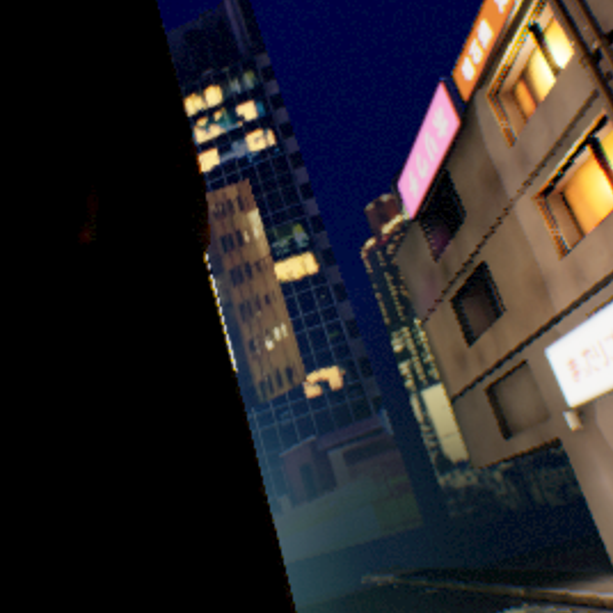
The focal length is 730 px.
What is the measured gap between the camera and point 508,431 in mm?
23700

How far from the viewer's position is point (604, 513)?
61.3 ft

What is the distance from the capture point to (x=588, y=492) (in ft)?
62.9

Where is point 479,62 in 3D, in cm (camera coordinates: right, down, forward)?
(421, -612, 1807)

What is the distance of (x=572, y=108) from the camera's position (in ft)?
49.8

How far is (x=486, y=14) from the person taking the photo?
673 inches

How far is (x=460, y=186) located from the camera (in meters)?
21.5

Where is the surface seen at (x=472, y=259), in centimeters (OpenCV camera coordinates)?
(479, -153, 2210)

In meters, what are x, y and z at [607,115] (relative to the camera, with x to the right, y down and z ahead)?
(5.63, -3.71, 14.19)

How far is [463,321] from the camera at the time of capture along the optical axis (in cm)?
2461

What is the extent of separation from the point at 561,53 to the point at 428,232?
1011 cm

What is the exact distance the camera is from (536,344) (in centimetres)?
1966

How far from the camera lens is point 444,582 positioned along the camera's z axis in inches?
1102
